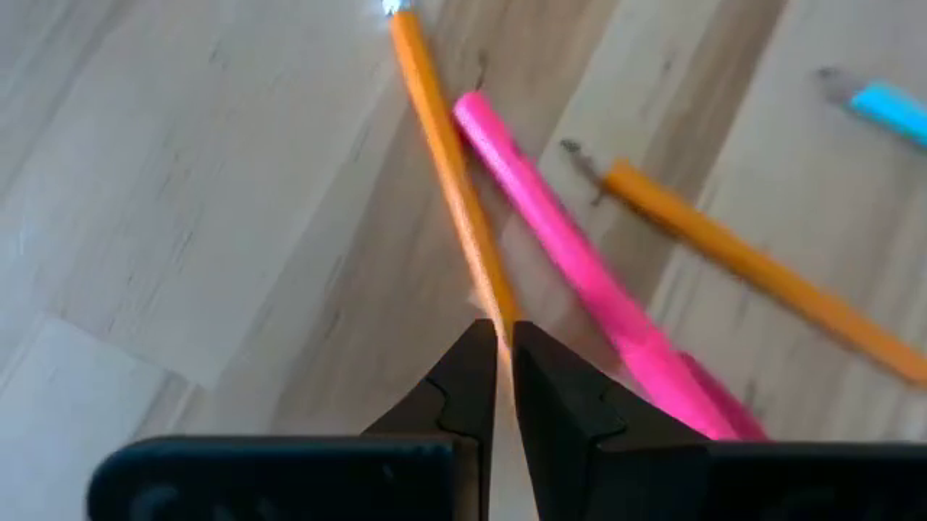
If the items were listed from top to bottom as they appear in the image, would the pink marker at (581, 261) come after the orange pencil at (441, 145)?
yes
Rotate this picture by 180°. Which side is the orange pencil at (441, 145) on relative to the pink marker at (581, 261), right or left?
right
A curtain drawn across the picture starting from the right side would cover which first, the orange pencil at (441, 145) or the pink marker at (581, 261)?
the pink marker
